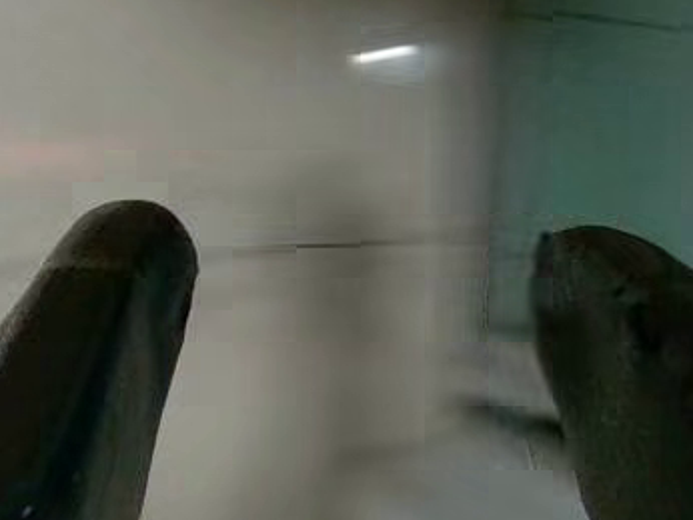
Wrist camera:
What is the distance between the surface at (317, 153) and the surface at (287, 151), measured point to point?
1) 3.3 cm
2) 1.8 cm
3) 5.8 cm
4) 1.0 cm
1)
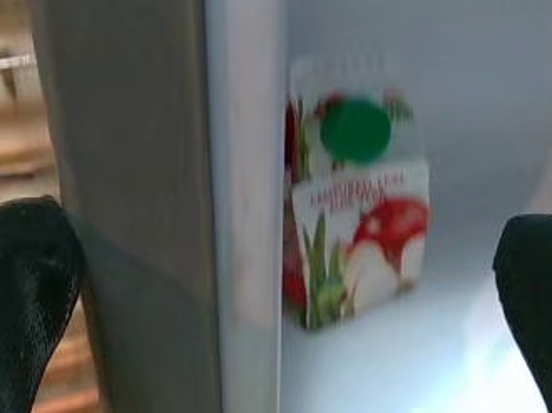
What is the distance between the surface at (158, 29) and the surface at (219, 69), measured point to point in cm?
1.1 cm
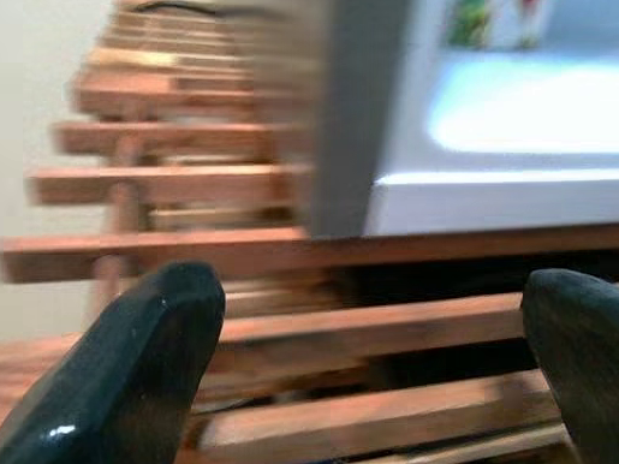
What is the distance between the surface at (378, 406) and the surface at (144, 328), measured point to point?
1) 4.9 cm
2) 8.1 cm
2)
